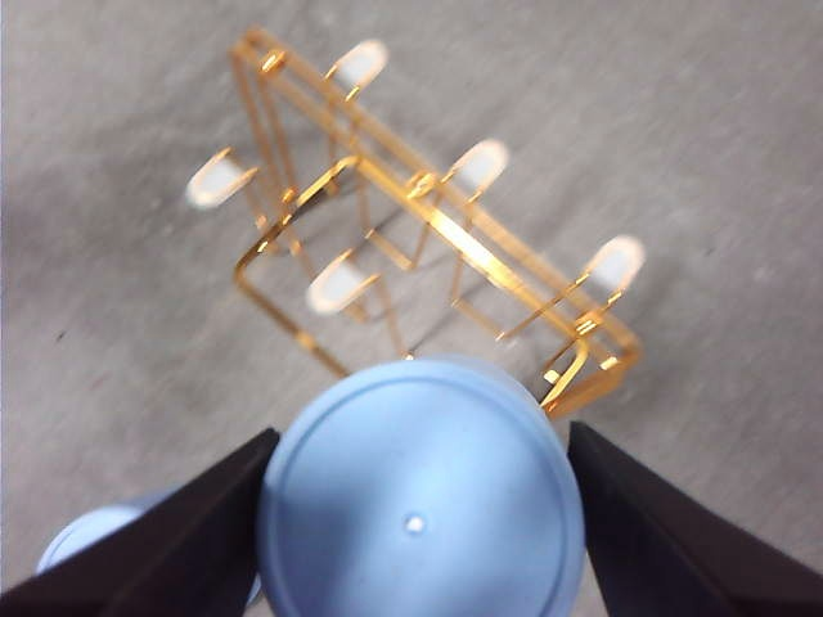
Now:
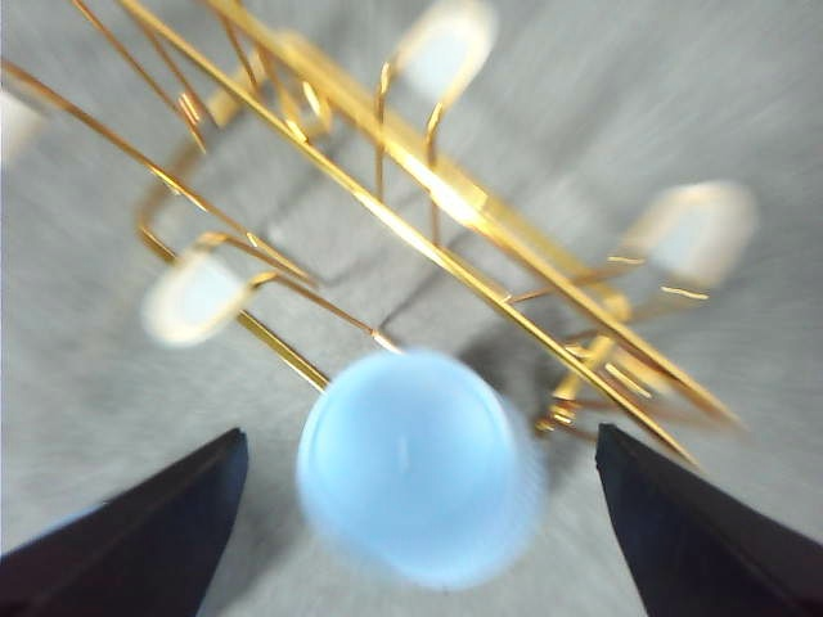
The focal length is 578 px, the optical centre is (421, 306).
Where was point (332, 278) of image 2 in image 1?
[376, 316]
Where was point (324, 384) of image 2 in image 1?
hidden
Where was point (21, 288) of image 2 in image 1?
[142, 319]
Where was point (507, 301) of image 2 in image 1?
[502, 336]
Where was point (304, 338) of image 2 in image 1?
[354, 360]
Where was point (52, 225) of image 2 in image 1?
[170, 274]
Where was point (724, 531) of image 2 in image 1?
on the gripper
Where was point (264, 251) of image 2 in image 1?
hidden
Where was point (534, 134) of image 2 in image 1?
[521, 222]
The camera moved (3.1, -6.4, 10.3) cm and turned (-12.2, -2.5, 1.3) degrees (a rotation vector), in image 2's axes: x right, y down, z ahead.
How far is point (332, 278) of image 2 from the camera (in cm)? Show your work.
Same point in image 1: (376, 316)
Lens distortion: small
Corrected for the turn = (376, 316) rotated by (12.2, 2.5, -1.3) degrees = (400, 192)
Shift in y = 192 - 278 = -86 px
Pixels from centre = 192 - 306 = -114 px
Depth = (focal length × move down - pixels from centre × move ahead) / shift = (578 × (-6.4) - (-114) × 10.3) / (-86) = (-3699.2 - (-1174.2)) / (-86) = -2525 / (-86) = 29.4 cm
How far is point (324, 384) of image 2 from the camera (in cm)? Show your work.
Same point in image 1: hidden, so can't triangulate
Depth ≈ 29.5 cm
